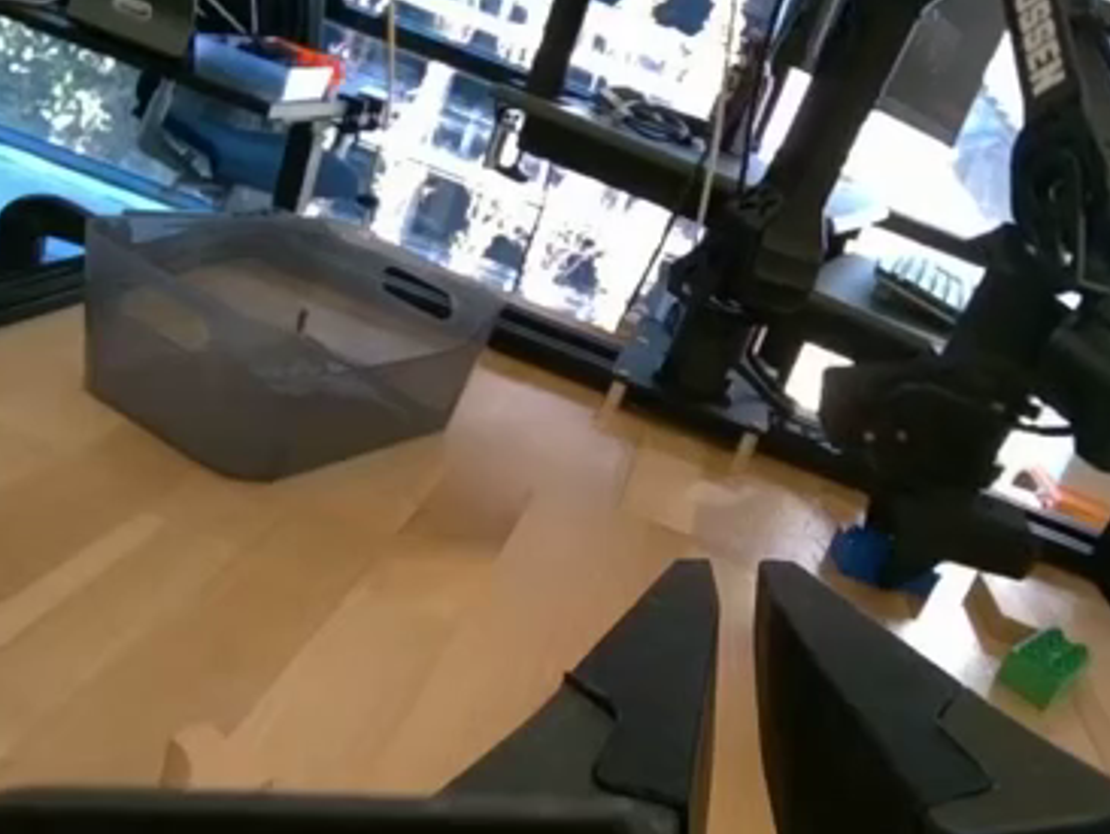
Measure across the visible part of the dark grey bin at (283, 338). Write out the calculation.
Actual size ≈ 20.8 cm
Edge pixels: (89, 348), (480, 348)
Size in pixels = 480 - 89 = 391 px
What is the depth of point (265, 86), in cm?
202.9
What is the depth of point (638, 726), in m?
0.068
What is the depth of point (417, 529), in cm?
49.9
